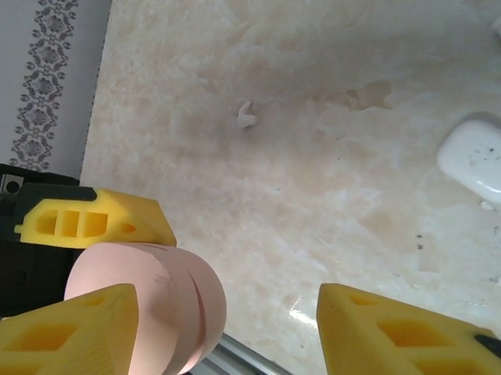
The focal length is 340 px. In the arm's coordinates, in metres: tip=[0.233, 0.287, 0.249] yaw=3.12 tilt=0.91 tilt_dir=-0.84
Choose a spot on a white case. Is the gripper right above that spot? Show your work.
White case: pixel (474, 156)
Spot straight below the gripper: (422, 252)
Error right in the image ≈ 0.044 m
Error up in the image ≈ 0.069 m
Image right, in the arm's axes = (cos(yaw), sin(yaw)) = (cos(3.12), sin(3.12)) = (-1.000, 0.022)
Image up, in the arm's axes = (-sin(yaw), cos(yaw)) = (-0.022, -1.000)
Move = error right × image right + error up × image up = 0.044 × (-1.000, 0.022) + 0.069 × (-0.022, -1.000) = (-0.046, -0.068) m
New position = tip + move = (0.233, 0.287) + (-0.046, -0.068) = (0.187, 0.219) m
Distance to move = √((-0.046)² + (-0.068)²) = 0.082 m
Lined up (within 0.02 m)? 0.082 ≥ 0.02, so no
